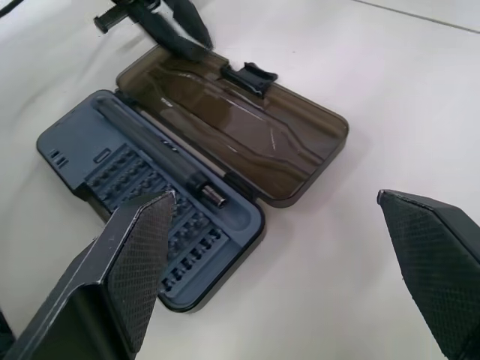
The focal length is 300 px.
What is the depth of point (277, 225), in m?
0.192
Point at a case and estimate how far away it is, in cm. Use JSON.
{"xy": [260, 140], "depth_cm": 22.2}
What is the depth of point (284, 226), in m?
0.191
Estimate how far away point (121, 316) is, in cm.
6.2
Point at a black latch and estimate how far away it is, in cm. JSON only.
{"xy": [252, 79], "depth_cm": 25.0}
